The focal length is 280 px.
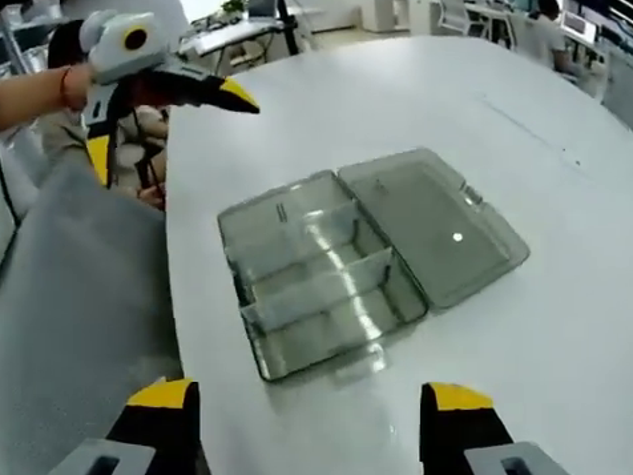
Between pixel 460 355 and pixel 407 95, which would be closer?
pixel 460 355

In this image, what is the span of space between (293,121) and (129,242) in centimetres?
30.2

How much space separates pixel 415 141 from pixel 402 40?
0.664 metres

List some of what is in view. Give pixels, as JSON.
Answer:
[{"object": "box", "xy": [310, 281]}]

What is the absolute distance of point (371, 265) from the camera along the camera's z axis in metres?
0.197

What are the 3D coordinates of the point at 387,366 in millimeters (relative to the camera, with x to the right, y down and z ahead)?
(53, 94, 188)

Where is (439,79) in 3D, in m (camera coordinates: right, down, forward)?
(0.260, -0.341, 0.490)

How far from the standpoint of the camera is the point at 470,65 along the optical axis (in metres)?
0.555

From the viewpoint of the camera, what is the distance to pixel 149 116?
0.861 meters

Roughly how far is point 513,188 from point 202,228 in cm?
37.5

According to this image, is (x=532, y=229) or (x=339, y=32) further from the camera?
(x=339, y=32)

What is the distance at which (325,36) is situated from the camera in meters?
3.762

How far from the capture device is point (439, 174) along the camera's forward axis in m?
0.267

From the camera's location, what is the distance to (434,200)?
0.249 m

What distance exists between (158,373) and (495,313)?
30.2 cm

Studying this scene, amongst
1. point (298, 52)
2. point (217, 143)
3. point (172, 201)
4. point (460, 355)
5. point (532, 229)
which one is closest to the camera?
point (460, 355)

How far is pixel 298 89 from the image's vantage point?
20.27 inches

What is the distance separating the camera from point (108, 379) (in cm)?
16.3
